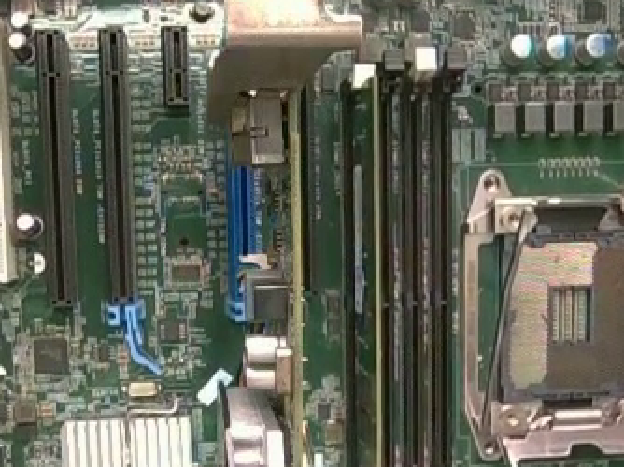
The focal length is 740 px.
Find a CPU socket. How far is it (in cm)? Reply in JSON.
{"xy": [570, 271], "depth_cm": 25.8}
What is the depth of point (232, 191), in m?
0.247
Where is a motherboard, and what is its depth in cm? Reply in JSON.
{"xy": [438, 247], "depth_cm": 25.5}
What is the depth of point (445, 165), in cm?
25.3
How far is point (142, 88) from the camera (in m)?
0.247
